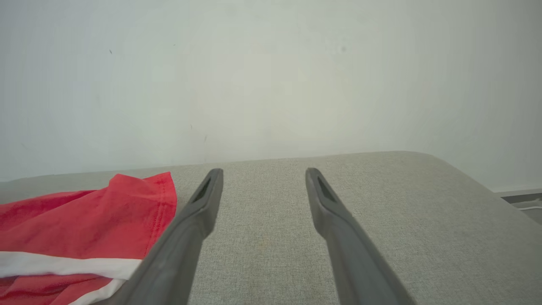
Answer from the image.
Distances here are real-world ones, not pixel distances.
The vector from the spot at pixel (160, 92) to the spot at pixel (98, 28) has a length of 19cm.
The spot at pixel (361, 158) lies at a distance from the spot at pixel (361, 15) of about 32cm.
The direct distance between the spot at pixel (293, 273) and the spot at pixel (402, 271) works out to 10cm.
